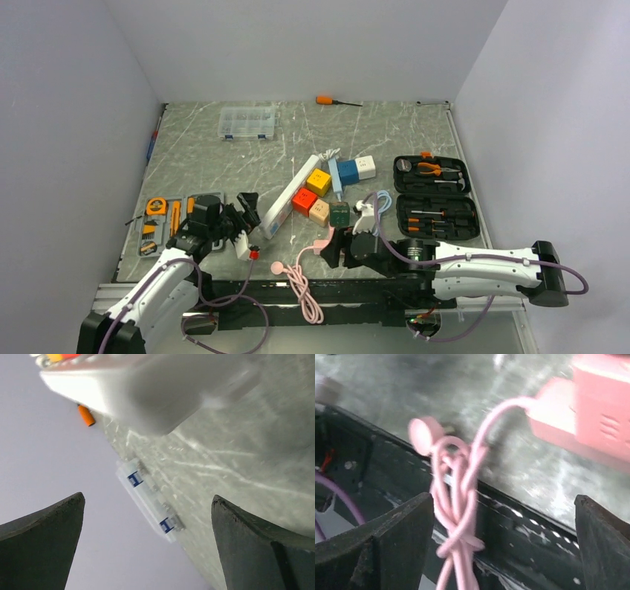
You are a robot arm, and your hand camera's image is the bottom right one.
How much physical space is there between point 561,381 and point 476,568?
0.190 m

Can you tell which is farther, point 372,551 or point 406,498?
point 406,498

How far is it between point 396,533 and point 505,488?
0.189 m

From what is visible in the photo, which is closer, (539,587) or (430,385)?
(539,587)

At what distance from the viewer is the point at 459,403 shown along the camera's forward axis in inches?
12.38

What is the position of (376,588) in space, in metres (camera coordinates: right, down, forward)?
(-0.027, 0.033, 0.094)

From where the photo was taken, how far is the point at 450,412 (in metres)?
0.323

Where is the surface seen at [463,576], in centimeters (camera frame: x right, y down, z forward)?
(-0.7, 8.9, 27.4)

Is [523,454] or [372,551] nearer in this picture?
[372,551]

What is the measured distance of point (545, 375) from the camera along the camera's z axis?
256 millimetres

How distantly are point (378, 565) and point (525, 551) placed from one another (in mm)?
203

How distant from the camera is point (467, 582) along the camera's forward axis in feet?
0.900

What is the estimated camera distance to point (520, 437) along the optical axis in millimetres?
275

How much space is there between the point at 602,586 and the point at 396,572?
0.221 feet

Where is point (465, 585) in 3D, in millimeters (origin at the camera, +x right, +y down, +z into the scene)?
(-5, 97, 273)

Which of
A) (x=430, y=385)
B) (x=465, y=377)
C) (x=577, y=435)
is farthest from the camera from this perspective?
(x=430, y=385)

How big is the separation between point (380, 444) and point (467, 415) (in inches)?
5.23

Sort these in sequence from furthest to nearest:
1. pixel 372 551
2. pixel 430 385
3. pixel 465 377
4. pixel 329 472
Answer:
pixel 329 472 > pixel 430 385 > pixel 465 377 > pixel 372 551

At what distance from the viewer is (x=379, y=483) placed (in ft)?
1.297

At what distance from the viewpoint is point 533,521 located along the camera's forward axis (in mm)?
272

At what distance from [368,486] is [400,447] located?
0.237ft

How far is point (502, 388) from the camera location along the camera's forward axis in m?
0.282

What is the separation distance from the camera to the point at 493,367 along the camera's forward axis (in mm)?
287
